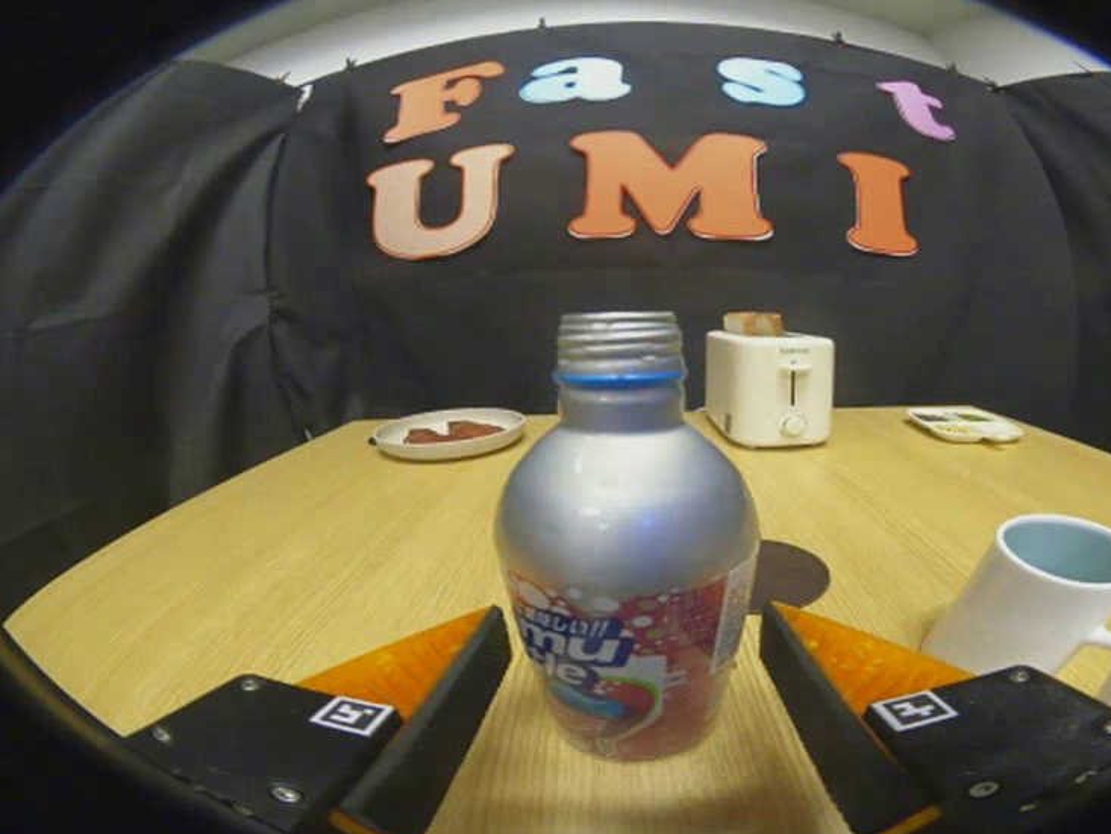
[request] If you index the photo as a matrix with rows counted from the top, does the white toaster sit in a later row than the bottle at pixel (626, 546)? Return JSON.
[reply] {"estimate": "no"}
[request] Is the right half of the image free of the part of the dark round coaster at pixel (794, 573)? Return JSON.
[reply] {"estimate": "no"}
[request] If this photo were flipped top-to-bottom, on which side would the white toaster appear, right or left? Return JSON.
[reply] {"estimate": "right"}
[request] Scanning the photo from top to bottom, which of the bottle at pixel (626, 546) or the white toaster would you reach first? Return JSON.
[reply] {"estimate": "the white toaster"}
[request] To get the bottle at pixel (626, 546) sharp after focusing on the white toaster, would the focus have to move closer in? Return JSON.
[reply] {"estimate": "yes"}
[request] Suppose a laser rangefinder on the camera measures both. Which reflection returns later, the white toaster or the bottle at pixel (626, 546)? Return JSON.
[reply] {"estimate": "the white toaster"}
